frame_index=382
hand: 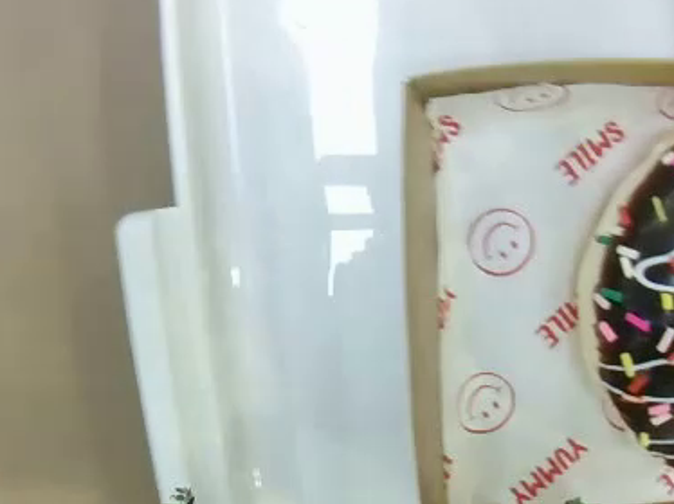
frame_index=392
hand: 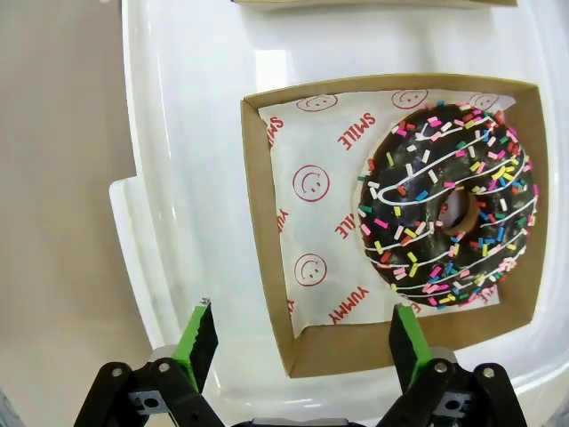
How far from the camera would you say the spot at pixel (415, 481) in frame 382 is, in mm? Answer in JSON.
{"value_mm": 173}

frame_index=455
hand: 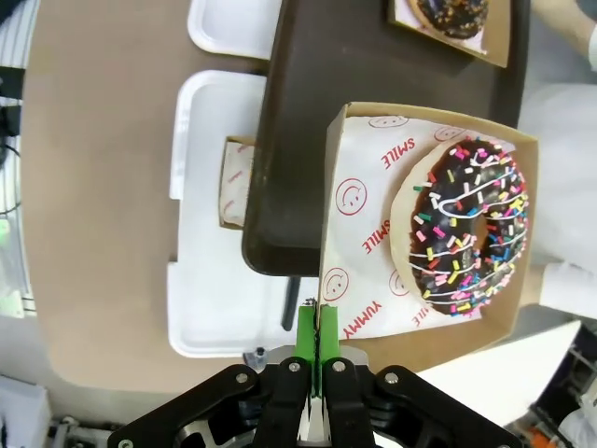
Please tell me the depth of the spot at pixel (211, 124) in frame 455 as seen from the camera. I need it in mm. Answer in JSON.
{"value_mm": 440}

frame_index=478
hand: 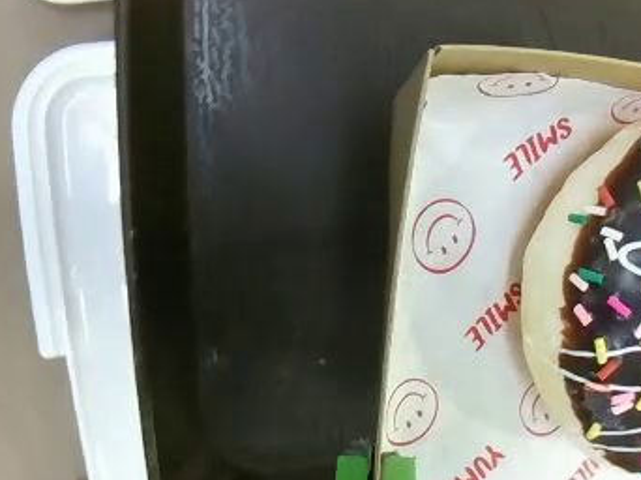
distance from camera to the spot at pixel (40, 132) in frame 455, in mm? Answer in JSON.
{"value_mm": 376}

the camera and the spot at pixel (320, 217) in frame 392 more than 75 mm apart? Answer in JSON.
{"value": true}

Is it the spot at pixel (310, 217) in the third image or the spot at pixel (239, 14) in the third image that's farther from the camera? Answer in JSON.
{"value": "spot at pixel (239, 14) in the third image"}

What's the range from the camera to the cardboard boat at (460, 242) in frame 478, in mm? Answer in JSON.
{"value_mm": 155}

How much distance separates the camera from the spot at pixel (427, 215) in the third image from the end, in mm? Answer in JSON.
{"value_mm": 119}

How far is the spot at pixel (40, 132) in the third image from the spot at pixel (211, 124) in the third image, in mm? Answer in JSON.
{"value_mm": 264}

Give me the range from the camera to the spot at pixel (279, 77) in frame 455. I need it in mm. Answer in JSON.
{"value_mm": 250}

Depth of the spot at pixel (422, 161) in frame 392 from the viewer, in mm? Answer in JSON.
{"value_mm": 115}

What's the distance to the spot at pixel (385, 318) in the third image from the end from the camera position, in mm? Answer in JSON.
{"value_mm": 165}

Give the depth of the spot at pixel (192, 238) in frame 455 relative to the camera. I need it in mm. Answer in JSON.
{"value_mm": 489}

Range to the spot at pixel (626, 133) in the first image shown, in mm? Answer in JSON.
{"value_mm": 156}

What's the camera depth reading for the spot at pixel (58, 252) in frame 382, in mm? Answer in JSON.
{"value_mm": 185}

